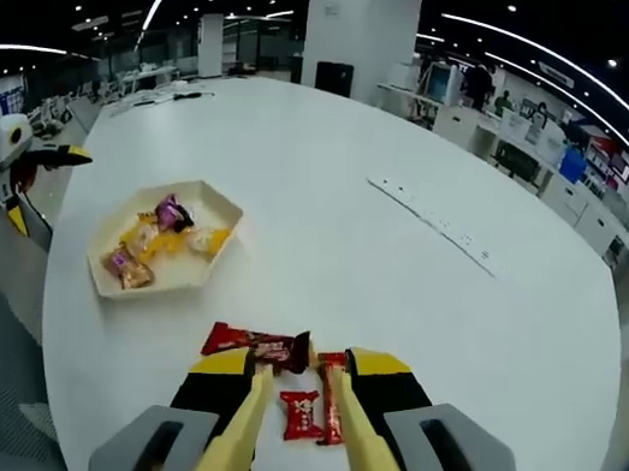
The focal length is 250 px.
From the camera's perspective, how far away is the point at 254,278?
27.1cm

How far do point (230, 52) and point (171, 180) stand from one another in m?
6.18

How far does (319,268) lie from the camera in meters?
0.29

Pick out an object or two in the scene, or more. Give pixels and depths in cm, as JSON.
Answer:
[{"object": "oval white table", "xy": [343, 185], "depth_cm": 44.6}, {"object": "darker packet", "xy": [253, 341], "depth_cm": 19.8}, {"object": "white strip", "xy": [433, 224], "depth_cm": 39.4}, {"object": "cream hexagonal tray", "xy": [102, 281], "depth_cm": 20.8}]

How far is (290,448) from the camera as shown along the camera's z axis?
0.14 m

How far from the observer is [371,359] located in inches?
3.61

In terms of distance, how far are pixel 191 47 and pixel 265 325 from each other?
21.116 feet

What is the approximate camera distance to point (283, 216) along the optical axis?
0.36m

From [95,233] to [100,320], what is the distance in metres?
0.13

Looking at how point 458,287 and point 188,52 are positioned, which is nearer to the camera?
point 458,287

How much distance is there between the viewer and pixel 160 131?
61.1 centimetres

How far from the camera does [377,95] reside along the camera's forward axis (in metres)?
2.50

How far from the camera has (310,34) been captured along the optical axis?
2427 mm

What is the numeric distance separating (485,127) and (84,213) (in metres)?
2.42

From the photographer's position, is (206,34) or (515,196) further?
(206,34)

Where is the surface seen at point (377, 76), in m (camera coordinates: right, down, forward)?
(0.734, -1.819, 2.435)

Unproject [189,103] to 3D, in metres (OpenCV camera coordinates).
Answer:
(-0.524, -0.565, 0.882)

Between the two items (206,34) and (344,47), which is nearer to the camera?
(344,47)
